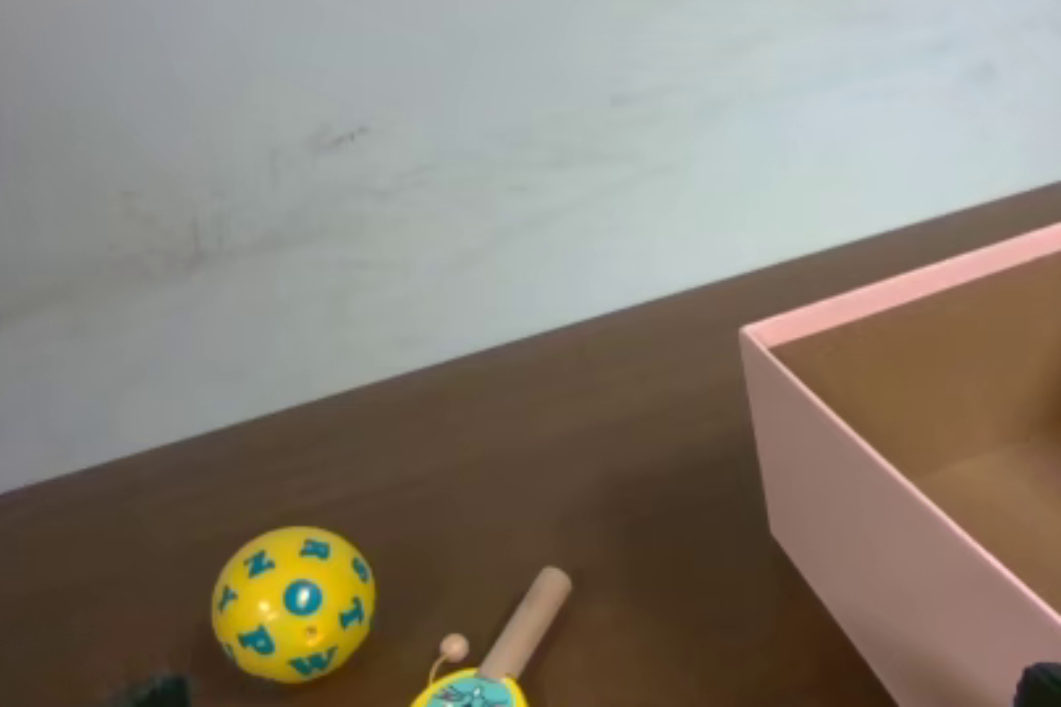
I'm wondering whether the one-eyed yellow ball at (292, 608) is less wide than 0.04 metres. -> Nope
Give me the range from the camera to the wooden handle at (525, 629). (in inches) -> Its depth is about 13.5 inches.
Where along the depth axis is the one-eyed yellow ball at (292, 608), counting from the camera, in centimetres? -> It's 32.7 centimetres away.
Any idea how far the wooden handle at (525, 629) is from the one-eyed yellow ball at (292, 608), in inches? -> Approximately 3.6 inches.
